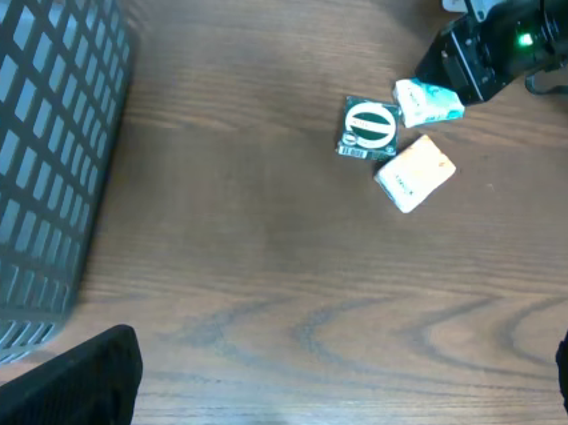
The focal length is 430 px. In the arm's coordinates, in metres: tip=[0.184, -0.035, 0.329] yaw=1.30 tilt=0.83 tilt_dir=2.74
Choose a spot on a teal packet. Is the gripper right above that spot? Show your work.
Teal packet: pixel (367, 143)
Spot straight below the gripper: (291, 360)
Offset right in the picture ≈ 0.069 m
Offset up in the picture ≈ 0.224 m
Picture right, in the arm's axes = (cos(yaw), sin(yaw)) = (cos(1.30), sin(1.30)) = (0.267, 0.964)
Picture up, in the arm's axes = (-sin(yaw), cos(yaw)) = (-0.964, 0.267)
Move = offset right · picture right + offset up · picture up = 0.069 · (0.267, 0.964) + 0.224 · (-0.964, 0.267) = (-0.198, 0.126) m
New position = tip + move = (0.184, -0.035) + (-0.198, 0.126) = (-0.014, 0.091) m
Length of the move = √((-0.198)² + 0.126²) = 0.235 m
Lined up (within 0.02 m)? 0.235 ≥ 0.02, so no
